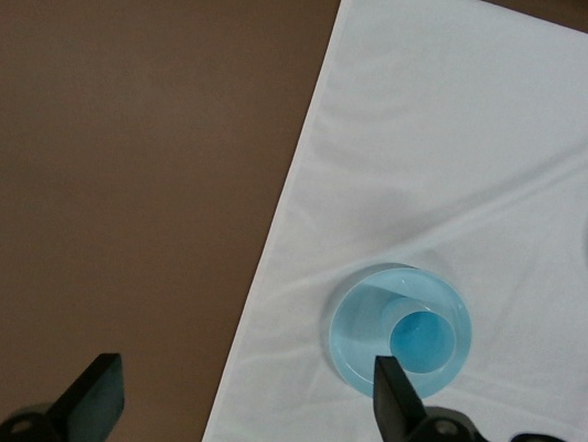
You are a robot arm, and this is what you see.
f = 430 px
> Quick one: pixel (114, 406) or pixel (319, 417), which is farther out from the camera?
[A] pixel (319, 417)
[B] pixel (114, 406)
A
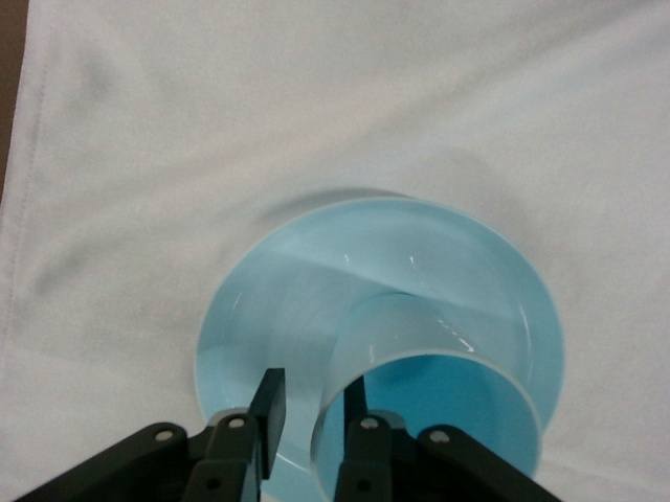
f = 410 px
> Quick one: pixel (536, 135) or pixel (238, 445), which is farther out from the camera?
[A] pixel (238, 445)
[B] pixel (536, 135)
B
